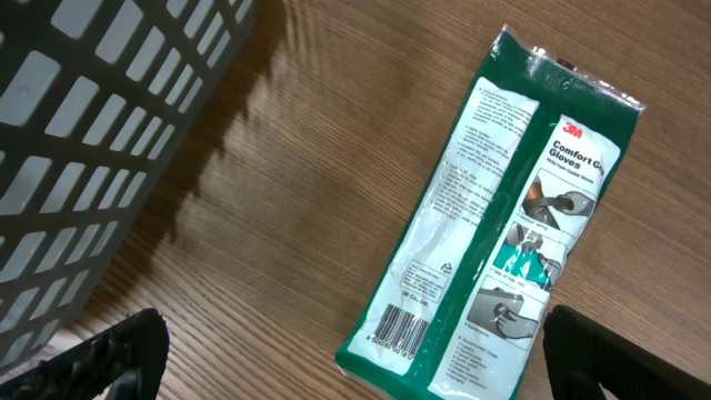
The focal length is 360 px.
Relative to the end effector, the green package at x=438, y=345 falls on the right.
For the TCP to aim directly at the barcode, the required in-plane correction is 1 inch right and 5 inches down.
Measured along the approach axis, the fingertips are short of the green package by 5 inches.
